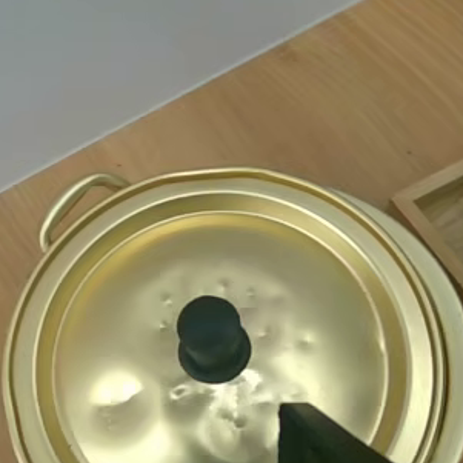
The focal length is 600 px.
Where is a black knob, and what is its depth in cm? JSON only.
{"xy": [216, 348], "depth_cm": 21.0}
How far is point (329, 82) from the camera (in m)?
0.369
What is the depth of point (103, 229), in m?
0.265
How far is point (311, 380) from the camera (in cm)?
22.3
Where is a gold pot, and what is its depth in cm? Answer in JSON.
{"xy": [151, 394], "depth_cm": 23.4}
